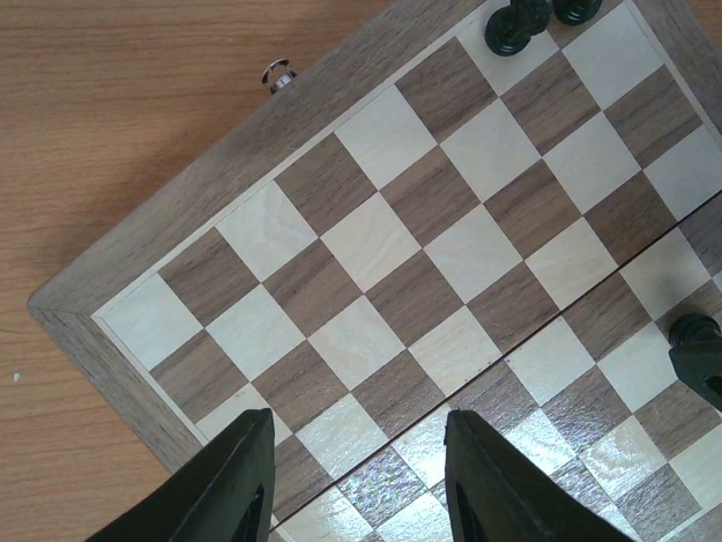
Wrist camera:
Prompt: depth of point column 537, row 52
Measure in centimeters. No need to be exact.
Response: I'd say 18 centimeters.

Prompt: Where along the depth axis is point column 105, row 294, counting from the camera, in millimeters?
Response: Somewhere near 184 millimeters.

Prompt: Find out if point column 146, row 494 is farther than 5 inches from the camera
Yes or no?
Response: Yes.

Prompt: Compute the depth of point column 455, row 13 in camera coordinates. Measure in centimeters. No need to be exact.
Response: It's 18 centimeters away.

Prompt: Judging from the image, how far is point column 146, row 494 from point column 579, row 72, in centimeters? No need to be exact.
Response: Estimated: 28 centimeters.

